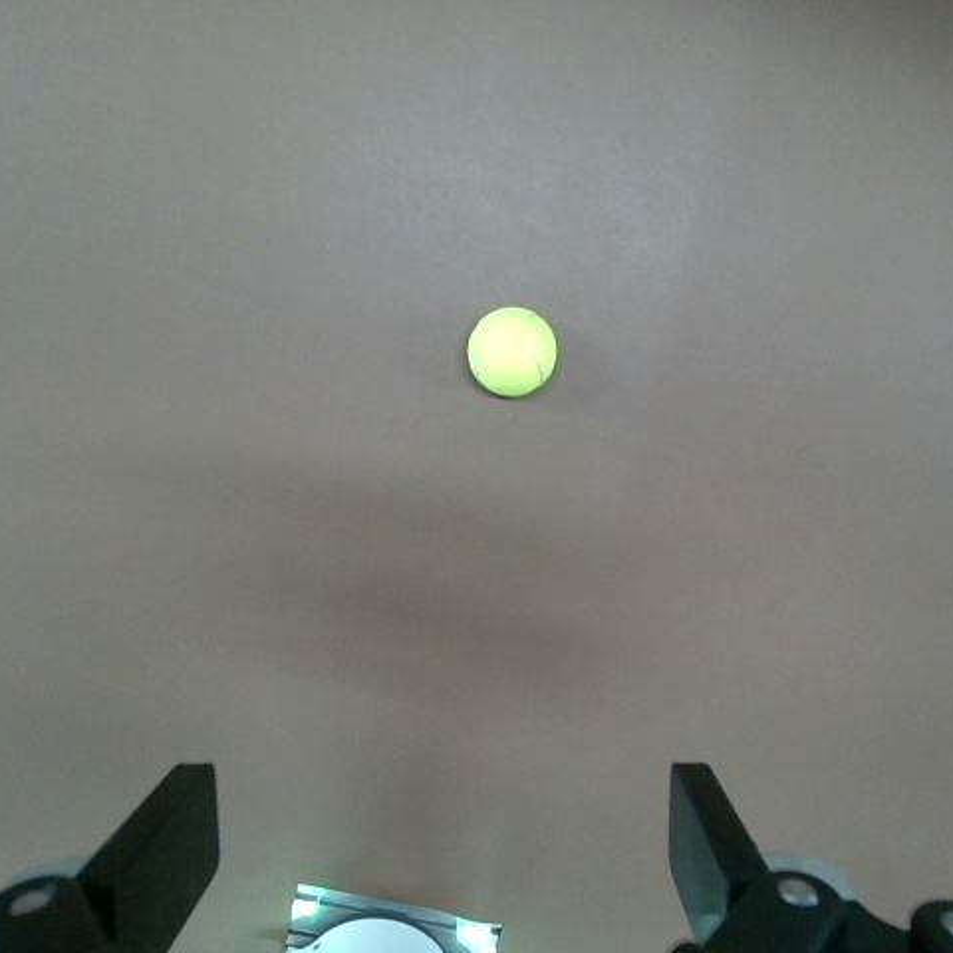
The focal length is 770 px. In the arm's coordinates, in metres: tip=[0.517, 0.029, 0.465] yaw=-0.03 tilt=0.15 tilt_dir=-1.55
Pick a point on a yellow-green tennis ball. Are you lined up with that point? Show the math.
Yellow-green tennis ball: at (513, 348)
Spot straight below the gripper: (475, 423)
Error right in the picture: about 0.030 m
Error up in the picture: about 0.062 m
Picture right, in the arm's axes = (cos(yaw), sin(yaw)) = (cos(-0.03), sin(-0.03)) = (1.000, -0.030)
Picture up, in the arm's axes = (-sin(yaw), cos(yaw)) = (0.030, 1.000)
Move = error right * picture right + error up * picture up = 0.030 * (1.000, -0.030) + 0.062 * (0.030, 1.000) = (0.032, 0.061) m
Target = tip + move = (0.517, 0.029) + (0.032, 0.061) = (0.549, 0.090) m
Distance to move = sqrt(0.032^2 + 0.061^2) = 0.069 m
Lined up (within 0.02 m)? 0.069 >= 0.02, so no
